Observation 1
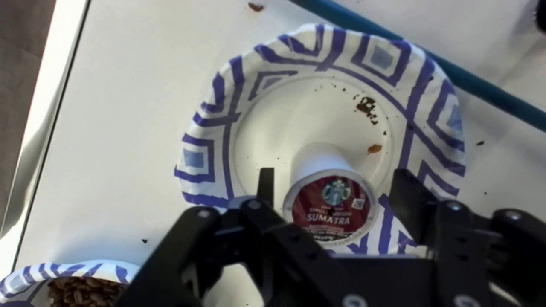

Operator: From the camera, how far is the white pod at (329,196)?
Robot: The distance between the lens and the white pod at (329,196) is 157 mm.
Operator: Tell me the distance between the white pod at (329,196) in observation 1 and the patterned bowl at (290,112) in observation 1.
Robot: The distance of the white pod at (329,196) in observation 1 from the patterned bowl at (290,112) in observation 1 is about 57 mm.
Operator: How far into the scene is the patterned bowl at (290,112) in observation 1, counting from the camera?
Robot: The distance between the lens and the patterned bowl at (290,112) in observation 1 is 185 mm.
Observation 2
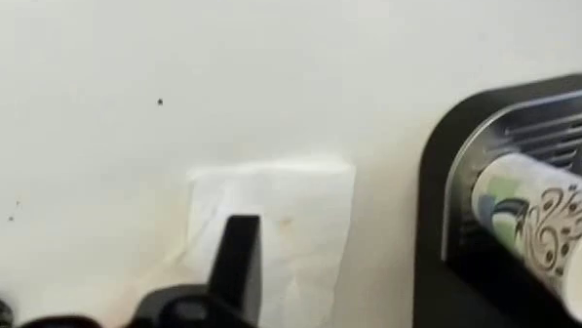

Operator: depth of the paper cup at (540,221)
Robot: Seen from the camera, the paper cup at (540,221) lies at a depth of 452 mm.
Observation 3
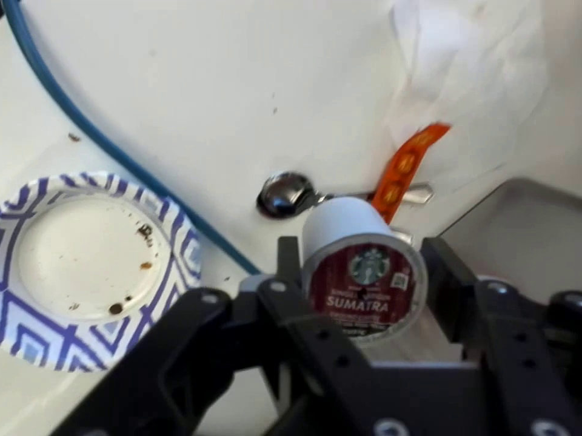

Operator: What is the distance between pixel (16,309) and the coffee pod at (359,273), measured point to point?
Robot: The segment joining pixel (16,309) and the coffee pod at (359,273) has a length of 267 mm.
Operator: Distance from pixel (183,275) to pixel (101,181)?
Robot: The vector from pixel (101,181) to pixel (183,275) has a length of 92 mm.
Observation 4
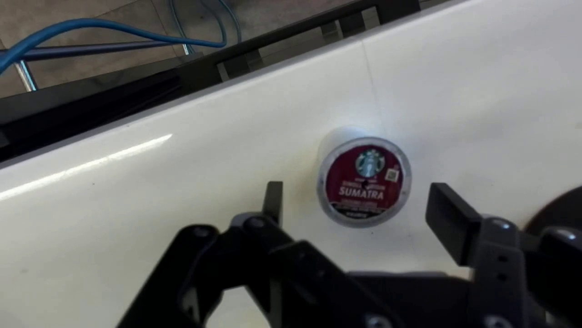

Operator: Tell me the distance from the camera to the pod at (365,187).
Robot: The distance from the camera to the pod at (365,187) comes out to 188 mm.
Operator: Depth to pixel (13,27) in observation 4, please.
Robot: Seen from the camera, pixel (13,27) in observation 4 lies at a depth of 1001 mm.
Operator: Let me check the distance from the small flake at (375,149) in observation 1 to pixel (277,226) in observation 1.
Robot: The actual distance between the small flake at (375,149) in observation 1 and pixel (277,226) in observation 1 is close to 116 mm.
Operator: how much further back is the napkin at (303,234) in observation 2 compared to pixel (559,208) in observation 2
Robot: Along the optical axis, the napkin at (303,234) in observation 2 is offset behind pixel (559,208) in observation 2 by 77 mm.
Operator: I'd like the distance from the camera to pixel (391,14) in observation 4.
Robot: From the lens, pixel (391,14) in observation 4 is about 295 mm away.
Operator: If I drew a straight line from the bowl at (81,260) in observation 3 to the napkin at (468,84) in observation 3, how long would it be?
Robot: A string stretched from the bowl at (81,260) in observation 3 to the napkin at (468,84) in observation 3 would measure 339 mm.
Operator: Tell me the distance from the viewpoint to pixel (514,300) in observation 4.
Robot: Pixel (514,300) in observation 4 lies at roughly 76 mm from the camera.
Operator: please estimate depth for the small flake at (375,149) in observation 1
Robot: Relative to the camera, the small flake at (375,149) in observation 1 sits at a depth of 196 mm.
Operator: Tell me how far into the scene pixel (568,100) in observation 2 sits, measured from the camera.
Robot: Pixel (568,100) in observation 2 is at a depth of 531 mm.
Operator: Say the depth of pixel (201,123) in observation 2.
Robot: The distance from the camera to pixel (201,123) in observation 2 comes out to 458 mm.
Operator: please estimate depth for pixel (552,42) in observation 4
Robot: The z-distance from the camera to pixel (552,42) in observation 4 is 188 mm.
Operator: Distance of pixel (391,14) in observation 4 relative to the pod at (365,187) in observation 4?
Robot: As the crow flies, the pod at (365,187) in observation 4 to pixel (391,14) in observation 4 is 187 mm.
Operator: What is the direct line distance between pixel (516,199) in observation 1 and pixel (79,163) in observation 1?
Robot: The actual distance between pixel (516,199) in observation 1 and pixel (79,163) in observation 1 is close to 291 mm.
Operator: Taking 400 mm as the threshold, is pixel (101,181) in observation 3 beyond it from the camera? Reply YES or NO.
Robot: NO
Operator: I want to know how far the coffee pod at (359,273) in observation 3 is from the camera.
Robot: The coffee pod at (359,273) in observation 3 appears at a camera distance of 159 mm.
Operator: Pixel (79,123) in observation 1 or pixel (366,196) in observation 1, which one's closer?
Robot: In the depth comparison of pixel (366,196) in observation 1 and pixel (79,123) in observation 1, the closer one is pixel (366,196) in observation 1.
